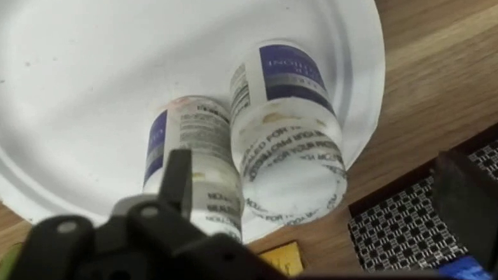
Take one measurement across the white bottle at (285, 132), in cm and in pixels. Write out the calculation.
Physical span ≈ 4.4 cm
Endpoints: (231, 139), (339, 127)
Apparent span = √((339 - 231)² + (139 - 127)²) = 109 px
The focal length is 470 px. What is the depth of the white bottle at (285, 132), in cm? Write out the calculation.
Depth = focal length · physical span / apparent span = 470 · 4.4 / 109 = 19.0 cm
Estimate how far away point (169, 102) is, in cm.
24.9
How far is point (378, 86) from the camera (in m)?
0.229
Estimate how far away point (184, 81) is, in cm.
24.2
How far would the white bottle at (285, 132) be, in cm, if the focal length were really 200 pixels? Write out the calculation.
Depth = focal length · physical span / apparent span = 200 · 4.4 / 109 = 8.1 cm
